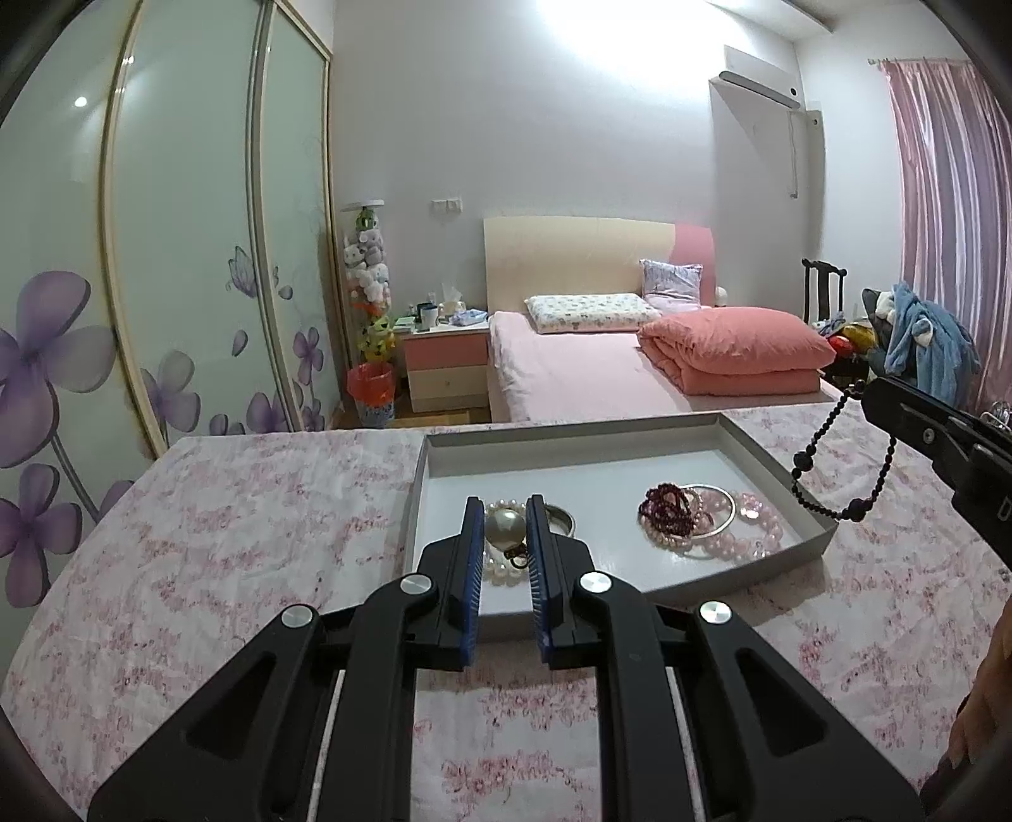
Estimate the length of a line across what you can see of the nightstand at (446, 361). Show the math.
True size ≈ 45.7 cm
Endpoints: (443, 325), (450, 409)
Size in the image = √((450 − 443)² + (409 − 325)²) = 84 px
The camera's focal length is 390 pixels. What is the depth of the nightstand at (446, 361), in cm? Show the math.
Distance from the camera = focal length × true size / size in the image = 390 × 45.7 / 84 = 212.2 cm
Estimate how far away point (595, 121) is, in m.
1.792
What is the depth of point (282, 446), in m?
0.420
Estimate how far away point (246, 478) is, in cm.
35.7
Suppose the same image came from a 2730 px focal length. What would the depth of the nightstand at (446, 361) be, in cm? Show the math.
Distance from the camera = focal length × true size / size in the image = 2730 × 45.7 / 84 = 1485.3 cm
